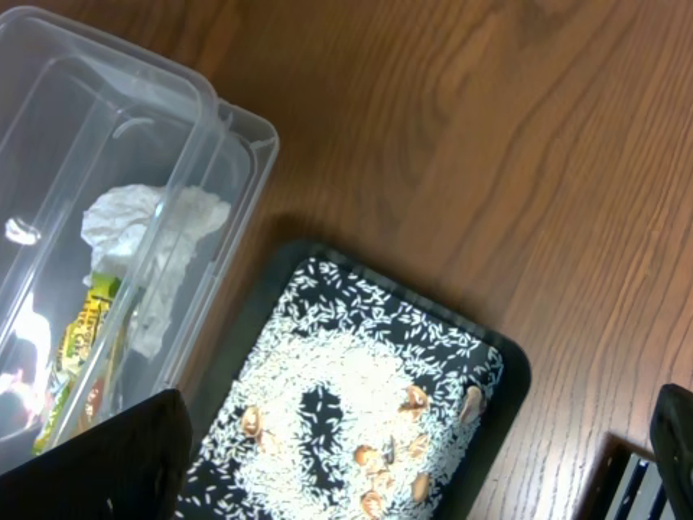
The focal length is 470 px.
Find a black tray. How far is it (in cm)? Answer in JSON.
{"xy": [510, 369], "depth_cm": 33.0}
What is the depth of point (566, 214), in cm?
34.7
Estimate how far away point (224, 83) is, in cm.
35.4
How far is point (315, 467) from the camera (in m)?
0.324
